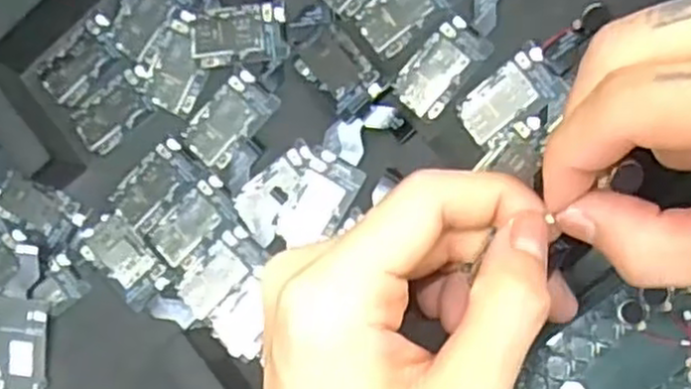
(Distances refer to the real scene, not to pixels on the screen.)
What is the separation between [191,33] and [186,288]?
10.1 cm

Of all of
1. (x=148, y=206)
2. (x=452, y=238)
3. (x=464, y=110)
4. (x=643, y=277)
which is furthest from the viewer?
(x=148, y=206)

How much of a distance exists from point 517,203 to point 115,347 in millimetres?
185

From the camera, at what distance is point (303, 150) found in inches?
11.89

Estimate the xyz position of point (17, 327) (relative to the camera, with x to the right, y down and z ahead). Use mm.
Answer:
(-133, 57, 324)

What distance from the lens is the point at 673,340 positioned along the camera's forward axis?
26.2cm

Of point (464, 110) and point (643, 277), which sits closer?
point (643, 277)

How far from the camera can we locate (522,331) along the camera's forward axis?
0.620ft

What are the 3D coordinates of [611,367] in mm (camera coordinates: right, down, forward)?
(102, 66, 268)

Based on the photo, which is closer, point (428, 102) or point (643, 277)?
point (643, 277)

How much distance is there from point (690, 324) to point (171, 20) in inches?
9.29

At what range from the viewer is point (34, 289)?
0.325 meters

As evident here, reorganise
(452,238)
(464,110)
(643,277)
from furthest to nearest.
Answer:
(464,110), (452,238), (643,277)

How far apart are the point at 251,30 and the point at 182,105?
0.041 m

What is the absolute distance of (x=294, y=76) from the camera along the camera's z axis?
30.7 centimetres

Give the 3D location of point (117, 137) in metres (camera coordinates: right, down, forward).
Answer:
(-0.090, -0.021, 0.326)

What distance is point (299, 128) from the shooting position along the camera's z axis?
30.4cm

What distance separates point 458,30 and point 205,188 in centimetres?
11.8

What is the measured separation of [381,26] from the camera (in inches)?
11.79

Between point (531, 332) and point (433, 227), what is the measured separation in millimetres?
39

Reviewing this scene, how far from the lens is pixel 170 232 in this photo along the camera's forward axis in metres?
0.314

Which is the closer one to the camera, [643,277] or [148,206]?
[643,277]

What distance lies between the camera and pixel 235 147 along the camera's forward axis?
0.310 metres
